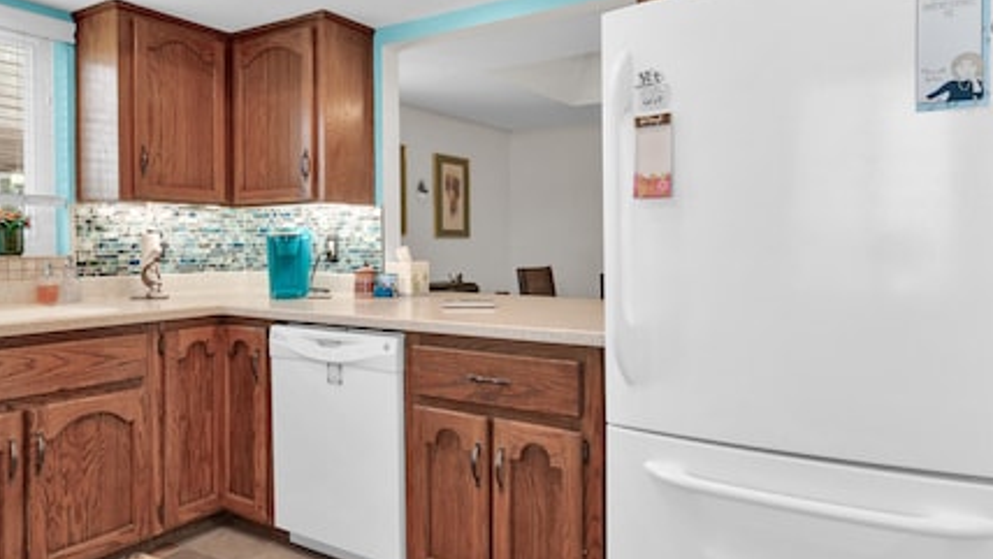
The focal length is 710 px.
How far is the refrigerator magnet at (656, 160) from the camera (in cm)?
152.4
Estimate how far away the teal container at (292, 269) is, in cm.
297.1
